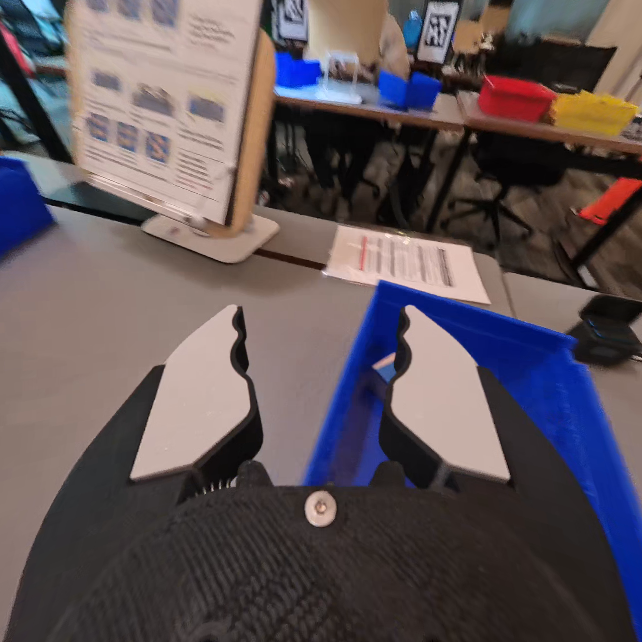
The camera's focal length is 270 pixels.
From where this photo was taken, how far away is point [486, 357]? 328 mm or so.
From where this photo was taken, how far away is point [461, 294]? 469 mm or so.
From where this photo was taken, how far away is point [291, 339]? 376 mm or so.
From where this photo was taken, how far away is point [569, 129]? 1212 mm or so.
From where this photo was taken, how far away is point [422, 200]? 2351 mm or so.
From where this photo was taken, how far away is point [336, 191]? 2257 mm or so.
